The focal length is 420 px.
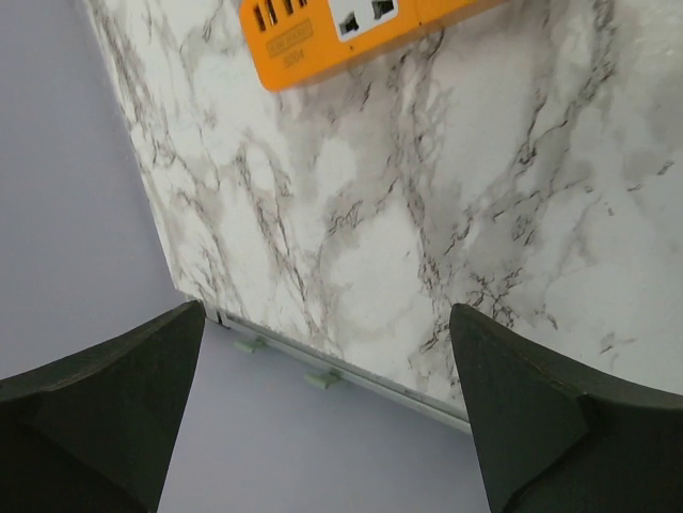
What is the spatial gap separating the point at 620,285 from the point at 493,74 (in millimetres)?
116

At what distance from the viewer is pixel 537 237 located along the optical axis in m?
0.210

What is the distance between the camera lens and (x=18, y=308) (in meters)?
0.375

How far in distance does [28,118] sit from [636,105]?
43.8cm

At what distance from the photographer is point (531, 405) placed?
8.6 centimetres

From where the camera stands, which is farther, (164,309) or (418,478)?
(164,309)

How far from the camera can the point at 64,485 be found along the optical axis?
3.03 inches

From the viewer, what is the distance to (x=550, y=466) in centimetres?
7.9

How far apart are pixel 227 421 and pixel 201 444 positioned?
29 mm

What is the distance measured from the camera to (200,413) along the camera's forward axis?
391 mm

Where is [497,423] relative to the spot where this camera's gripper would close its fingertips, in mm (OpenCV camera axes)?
(45, 22, -44)

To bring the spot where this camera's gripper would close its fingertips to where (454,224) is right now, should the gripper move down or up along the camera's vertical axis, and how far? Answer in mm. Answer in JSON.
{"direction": "up", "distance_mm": 39}

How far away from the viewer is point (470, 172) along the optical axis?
0.218 meters

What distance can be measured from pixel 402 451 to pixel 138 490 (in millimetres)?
267

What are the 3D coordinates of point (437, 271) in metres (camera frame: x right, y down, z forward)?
(0.056, 0.006, 0.256)

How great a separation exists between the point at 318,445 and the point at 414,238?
0.200 m

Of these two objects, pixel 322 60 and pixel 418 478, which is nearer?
pixel 322 60

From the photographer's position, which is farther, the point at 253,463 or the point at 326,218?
the point at 253,463

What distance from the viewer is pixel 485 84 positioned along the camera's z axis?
19.6cm

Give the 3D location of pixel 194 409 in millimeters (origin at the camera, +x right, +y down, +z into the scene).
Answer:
(-143, 141, 397)

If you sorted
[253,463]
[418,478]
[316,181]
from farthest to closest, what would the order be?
[253,463] → [418,478] → [316,181]

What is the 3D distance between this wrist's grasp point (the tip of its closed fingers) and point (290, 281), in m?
0.204

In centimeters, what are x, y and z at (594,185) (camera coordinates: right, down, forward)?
(11.2, -3.4, 18.5)

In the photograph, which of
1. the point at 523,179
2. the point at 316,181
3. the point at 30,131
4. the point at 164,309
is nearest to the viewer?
the point at 523,179

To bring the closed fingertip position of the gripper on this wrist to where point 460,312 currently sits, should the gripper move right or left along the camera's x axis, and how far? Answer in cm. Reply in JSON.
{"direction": "right", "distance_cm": 4.5}

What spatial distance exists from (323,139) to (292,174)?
0.041m

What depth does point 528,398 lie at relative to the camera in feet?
0.287
